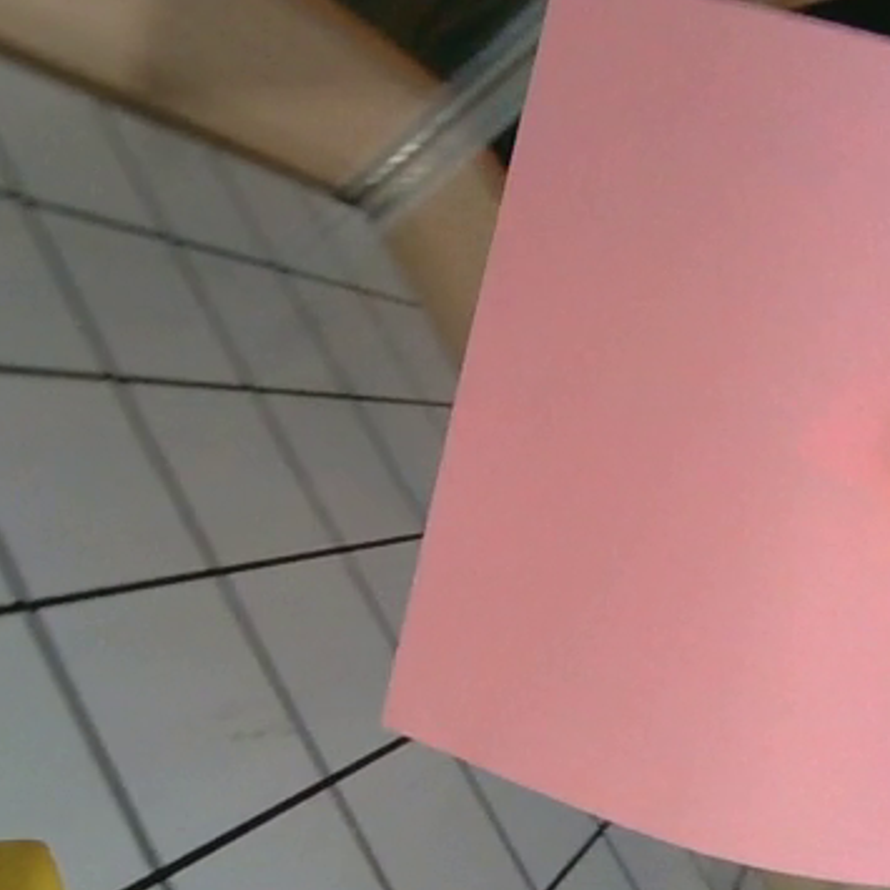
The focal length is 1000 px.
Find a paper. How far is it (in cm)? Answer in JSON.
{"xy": [695, 620], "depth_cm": 24.1}
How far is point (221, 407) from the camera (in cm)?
49.6
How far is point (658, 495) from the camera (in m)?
0.233
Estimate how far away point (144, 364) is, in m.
0.462
